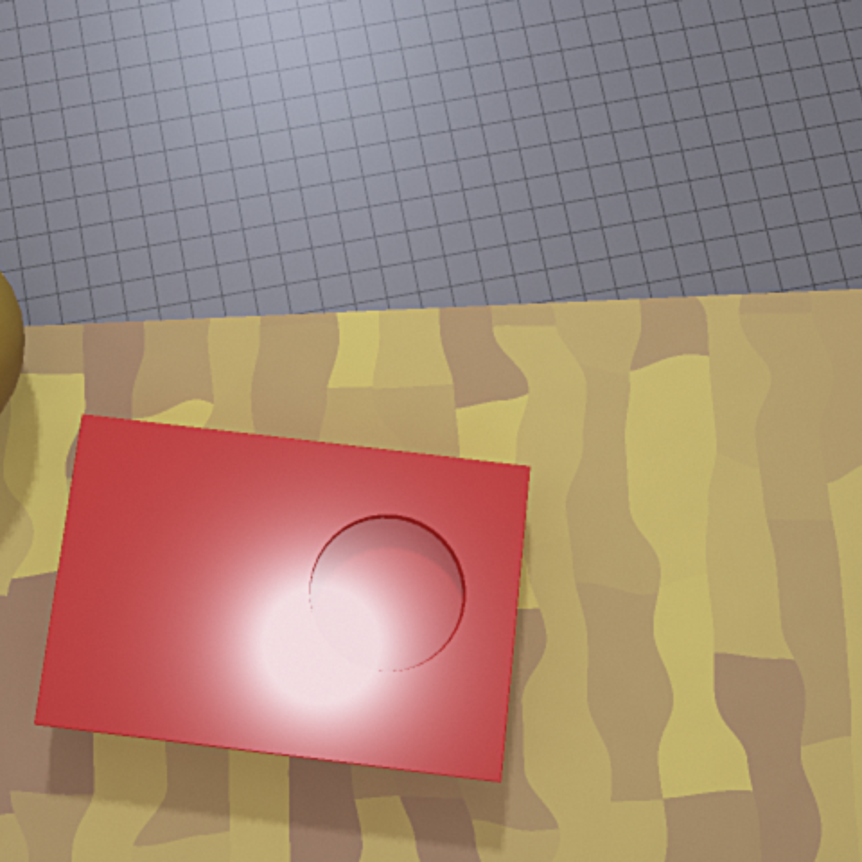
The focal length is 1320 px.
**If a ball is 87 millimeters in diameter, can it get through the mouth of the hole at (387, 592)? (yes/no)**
no

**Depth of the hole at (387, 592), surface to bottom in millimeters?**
11

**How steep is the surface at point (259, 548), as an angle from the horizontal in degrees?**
0

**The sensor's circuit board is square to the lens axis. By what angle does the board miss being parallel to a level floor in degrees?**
11

